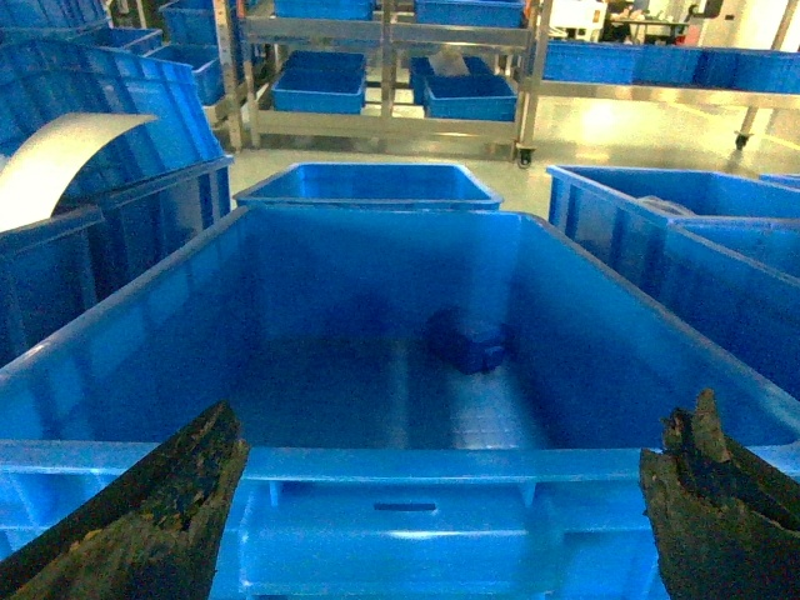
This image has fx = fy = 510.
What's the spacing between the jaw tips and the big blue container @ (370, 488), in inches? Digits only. 2.8
